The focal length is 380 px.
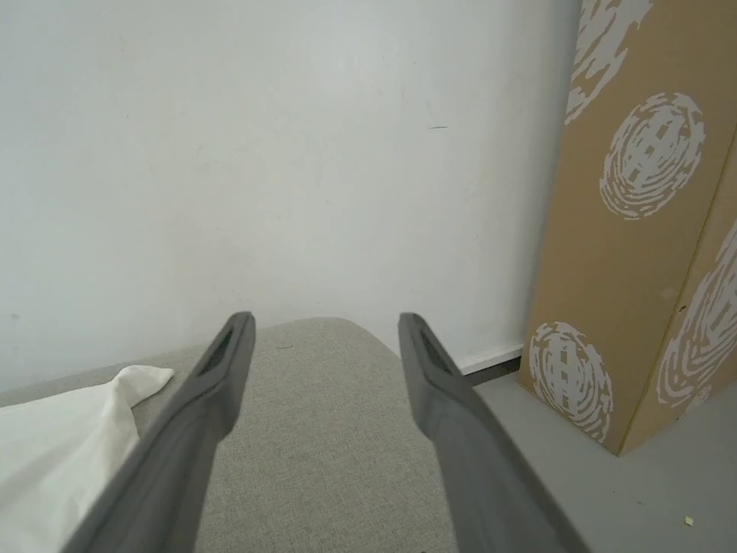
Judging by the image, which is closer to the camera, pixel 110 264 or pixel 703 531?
pixel 110 264

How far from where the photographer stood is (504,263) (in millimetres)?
814

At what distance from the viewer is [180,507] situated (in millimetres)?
58

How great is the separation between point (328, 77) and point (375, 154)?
0.438 feet

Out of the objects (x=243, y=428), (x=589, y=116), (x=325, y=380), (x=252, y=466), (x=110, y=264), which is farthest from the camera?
(x=589, y=116)

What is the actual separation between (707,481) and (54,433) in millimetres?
954

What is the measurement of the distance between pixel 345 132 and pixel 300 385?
379 millimetres

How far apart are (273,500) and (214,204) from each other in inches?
15.86

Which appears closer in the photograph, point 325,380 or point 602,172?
point 325,380

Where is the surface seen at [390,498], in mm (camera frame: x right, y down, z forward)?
(15, 160, 273)

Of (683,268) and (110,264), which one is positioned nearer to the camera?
(110,264)

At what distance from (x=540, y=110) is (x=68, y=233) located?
0.788 meters

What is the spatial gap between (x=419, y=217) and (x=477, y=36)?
0.296 metres

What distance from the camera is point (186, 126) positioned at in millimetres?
470

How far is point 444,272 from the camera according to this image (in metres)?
0.756

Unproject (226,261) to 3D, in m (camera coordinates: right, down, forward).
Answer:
(-0.219, -0.023, 0.562)

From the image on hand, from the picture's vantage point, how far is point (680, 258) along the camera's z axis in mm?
560

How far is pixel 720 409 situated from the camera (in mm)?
811

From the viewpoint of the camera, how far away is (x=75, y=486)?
24.7 cm

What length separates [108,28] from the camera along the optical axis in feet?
1.300

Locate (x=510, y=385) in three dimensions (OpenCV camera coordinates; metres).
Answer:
(0.328, 0.253, 0.908)

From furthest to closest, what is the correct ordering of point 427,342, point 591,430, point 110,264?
point 591,430 > point 110,264 > point 427,342

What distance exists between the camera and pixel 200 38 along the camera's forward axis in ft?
1.446
